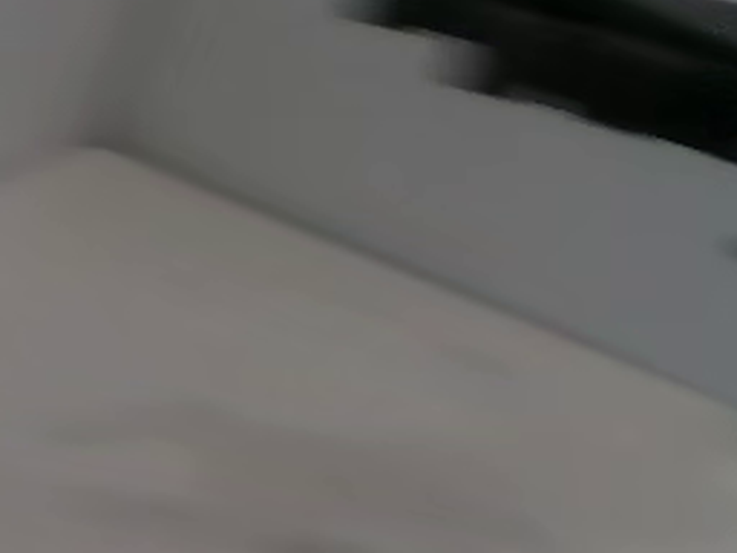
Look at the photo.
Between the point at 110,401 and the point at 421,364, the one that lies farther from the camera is the point at 421,364.
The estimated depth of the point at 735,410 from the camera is 828 millimetres.
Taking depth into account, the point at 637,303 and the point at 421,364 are 121 millimetres apart.
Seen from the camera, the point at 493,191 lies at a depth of 823 millimetres.
